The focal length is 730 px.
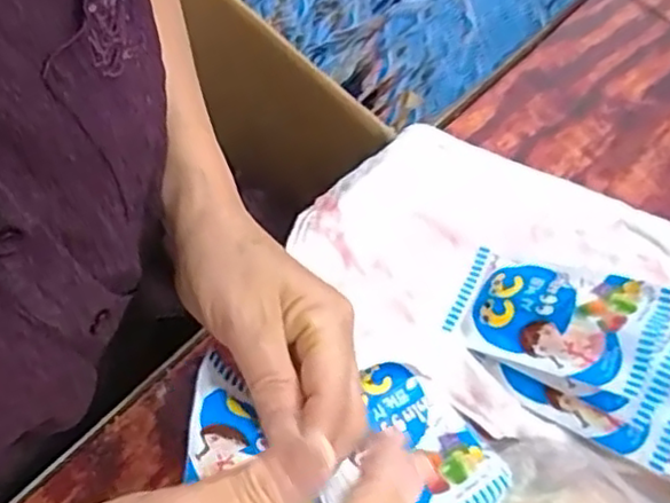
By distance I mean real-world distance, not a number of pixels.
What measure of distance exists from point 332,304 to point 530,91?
268mm

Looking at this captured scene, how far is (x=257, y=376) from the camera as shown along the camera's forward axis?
315 millimetres

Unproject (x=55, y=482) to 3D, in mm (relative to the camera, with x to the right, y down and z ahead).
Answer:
(-150, 125, 380)

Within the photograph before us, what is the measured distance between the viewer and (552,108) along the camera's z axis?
519 mm

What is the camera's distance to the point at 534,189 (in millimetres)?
486

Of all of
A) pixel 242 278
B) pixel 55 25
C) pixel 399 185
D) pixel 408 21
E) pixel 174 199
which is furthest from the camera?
pixel 408 21

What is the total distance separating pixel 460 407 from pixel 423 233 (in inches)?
4.28

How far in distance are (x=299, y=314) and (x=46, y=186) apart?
0.12 metres

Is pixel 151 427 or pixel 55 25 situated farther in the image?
pixel 151 427

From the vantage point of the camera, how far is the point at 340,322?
0.33m

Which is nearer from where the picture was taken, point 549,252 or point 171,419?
point 171,419

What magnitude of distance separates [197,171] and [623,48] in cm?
34.1

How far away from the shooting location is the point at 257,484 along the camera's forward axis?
0.790 feet

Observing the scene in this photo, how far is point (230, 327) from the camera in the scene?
31.5 cm

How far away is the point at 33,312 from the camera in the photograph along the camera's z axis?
0.895 ft

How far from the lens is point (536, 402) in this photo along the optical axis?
42.4cm

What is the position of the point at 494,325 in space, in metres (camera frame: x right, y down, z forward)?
(0.086, 0.041, 0.439)

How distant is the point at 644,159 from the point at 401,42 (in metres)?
0.24

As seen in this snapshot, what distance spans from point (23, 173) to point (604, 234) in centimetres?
36.6

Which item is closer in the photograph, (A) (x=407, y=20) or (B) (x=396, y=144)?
(B) (x=396, y=144)

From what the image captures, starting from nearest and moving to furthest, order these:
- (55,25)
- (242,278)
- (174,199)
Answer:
(55,25), (242,278), (174,199)

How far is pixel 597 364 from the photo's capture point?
40.5 cm

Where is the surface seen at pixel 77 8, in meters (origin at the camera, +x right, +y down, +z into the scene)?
(-0.091, -0.087, 0.243)
